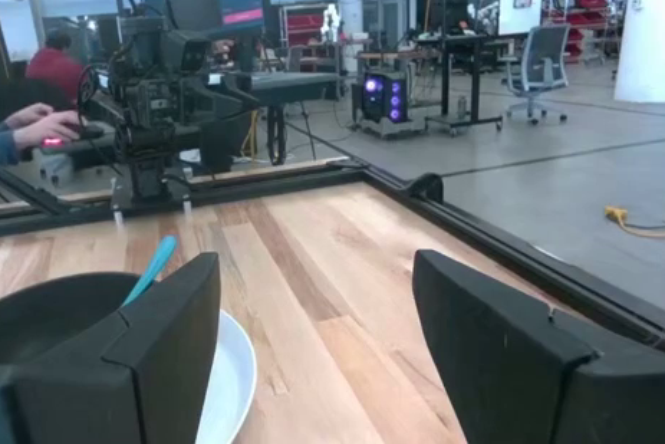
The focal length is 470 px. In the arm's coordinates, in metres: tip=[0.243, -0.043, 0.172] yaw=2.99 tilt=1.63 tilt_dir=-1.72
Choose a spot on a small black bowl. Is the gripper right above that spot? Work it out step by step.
Small black bowl: at (52, 309)
Going straight down, the gripper lands: below the image
Error right in the image ≈ -0.187 m
Error up in the image ≈ 0.218 m
Image right, in the arm's axes = (cos(yaw), sin(yaw)) = (cos(2.99), sin(2.99)) = (-0.989, 0.151)
Image up, in the arm's axes = (-sin(yaw), cos(yaw)) = (-0.151, -0.989)
Move = error right × image right + error up × image up = -0.187 × (-0.989, 0.151) + 0.218 × (-0.151, -0.989) = (0.152, -0.244) m
Goal = tip + move = (0.243, -0.043) + (0.152, -0.244) = (0.395, -0.287) m
Distance to move = √(0.152² + (-0.244)²) = 0.287 m
Lined up (within 0.02 m)? 0.287 ≥ 0.02, so no
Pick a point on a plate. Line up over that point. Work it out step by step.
Plate: at (231, 384)
Going straight down, the gripper lands: below the image
Error right in the image ≈ -0.046 m
Error up in the image ≈ 0.191 m
Image right, in the arm's axes = (cos(yaw), sin(yaw)) = (cos(2.99), sin(2.99)) = (-0.989, 0.151)
Image up, in the arm's axes = (-sin(yaw), cos(yaw)) = (-0.151, -0.989)
Move = error right × image right + error up × image up = -0.046 × (-0.989, 0.151) + 0.191 × (-0.151, -0.989) = (0.017, -0.196) m
Goal = tip + move = (0.243, -0.043) + (0.017, -0.196) = (0.260, -0.239) m
Distance to move = √(0.017² + (-0.196)²) = 0.197 m
Lined up to begin with (within 0.02 m)? 0.197 ≥ 0.02, so no
